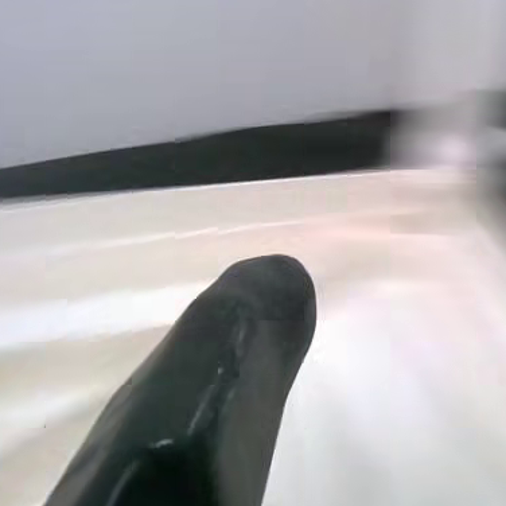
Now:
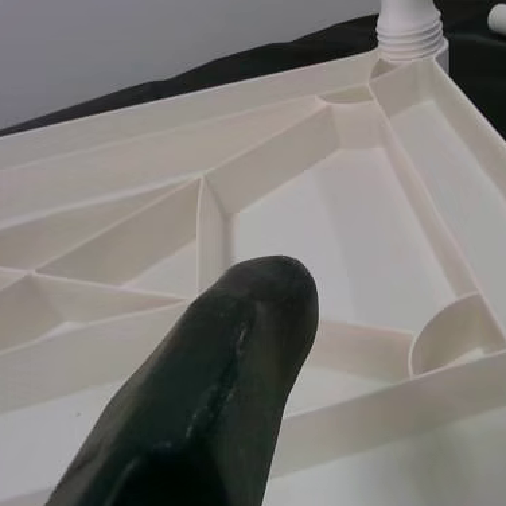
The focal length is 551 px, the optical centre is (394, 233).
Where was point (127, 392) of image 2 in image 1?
on the gripper
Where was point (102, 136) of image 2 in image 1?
[74, 239]
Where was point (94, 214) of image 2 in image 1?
[70, 353]
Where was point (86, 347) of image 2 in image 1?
out of view
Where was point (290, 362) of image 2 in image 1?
on the gripper
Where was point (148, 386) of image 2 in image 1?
on the gripper
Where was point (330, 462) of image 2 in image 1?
out of view
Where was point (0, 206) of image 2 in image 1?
out of view
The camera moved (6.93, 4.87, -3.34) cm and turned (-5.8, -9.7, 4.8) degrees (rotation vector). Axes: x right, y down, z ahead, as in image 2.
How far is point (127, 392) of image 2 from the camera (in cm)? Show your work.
Same point in image 1: it moves with the camera, so can't triangulate
Estimated depth ≈ 6.3 cm
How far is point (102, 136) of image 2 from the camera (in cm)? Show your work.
Same point in image 1: (74, 239)
Lens distortion: small
Without the rotation = (74, 239) rotated by (5.8, 9.7, -4.8) degrees = (187, 206)
Disparity in x = 187 - 102 = 85 px
Pixels from centre = 187 - 394 = -207 px
Depth = (focal length · move right - pixels from centre · move ahead) / disparity = (551 · 6.93 - (-207) · (-3.34)) / 85 = (3818.43 - 691.38) / 85 = 3127.05 / 85 = 36.8 cm
